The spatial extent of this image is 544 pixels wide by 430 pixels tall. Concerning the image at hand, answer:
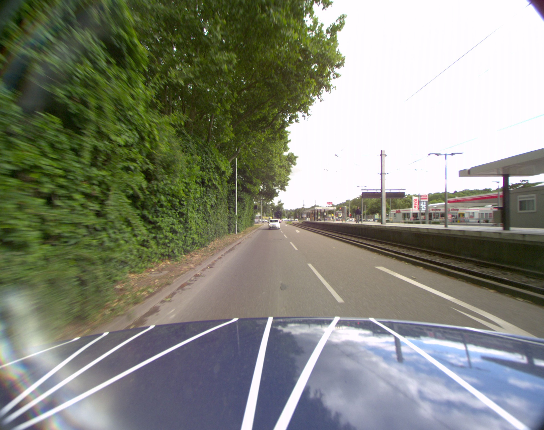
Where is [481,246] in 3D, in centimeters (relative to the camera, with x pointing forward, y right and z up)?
(772, 820, -125)

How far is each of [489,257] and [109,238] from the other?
38.5 ft

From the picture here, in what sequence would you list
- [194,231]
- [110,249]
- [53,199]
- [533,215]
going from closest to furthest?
[53,199] → [110,249] → [194,231] → [533,215]

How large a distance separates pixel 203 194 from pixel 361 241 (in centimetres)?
1193

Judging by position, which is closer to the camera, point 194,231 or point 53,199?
point 53,199

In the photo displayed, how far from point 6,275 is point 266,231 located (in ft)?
72.5

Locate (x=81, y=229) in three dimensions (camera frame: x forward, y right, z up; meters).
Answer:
(2.66, -2.60, -0.20)

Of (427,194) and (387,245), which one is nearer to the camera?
(387,245)

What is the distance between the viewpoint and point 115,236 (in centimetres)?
337

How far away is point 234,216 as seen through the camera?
16.2 meters

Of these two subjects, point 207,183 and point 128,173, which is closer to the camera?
point 128,173

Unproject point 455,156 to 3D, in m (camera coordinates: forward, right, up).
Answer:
(11.08, 10.20, 3.24)

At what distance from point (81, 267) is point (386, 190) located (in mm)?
19706

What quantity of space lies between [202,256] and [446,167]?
13.6 m

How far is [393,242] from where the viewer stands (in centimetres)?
1343

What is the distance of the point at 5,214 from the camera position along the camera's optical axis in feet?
5.52

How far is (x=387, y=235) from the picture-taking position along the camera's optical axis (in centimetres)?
1403

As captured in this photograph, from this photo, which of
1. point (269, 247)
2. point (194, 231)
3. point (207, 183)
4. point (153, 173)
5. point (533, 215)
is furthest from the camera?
point (533, 215)

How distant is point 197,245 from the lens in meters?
8.05

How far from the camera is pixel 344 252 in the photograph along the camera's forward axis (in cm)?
923

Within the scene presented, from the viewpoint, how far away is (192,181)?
705 centimetres

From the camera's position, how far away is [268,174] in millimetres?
23365

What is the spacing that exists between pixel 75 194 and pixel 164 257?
376 centimetres
